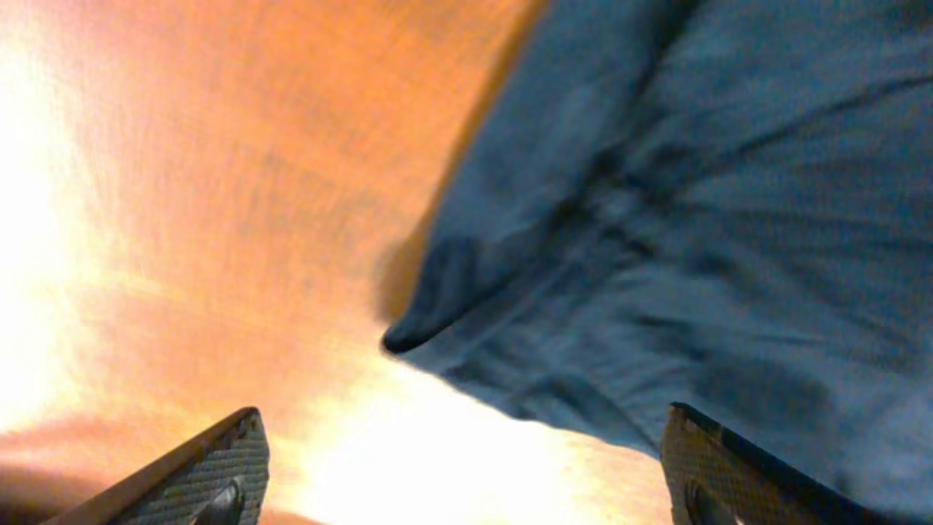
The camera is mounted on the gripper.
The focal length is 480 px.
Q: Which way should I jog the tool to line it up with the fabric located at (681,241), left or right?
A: right
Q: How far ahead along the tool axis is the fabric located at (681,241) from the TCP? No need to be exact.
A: roughly 10cm
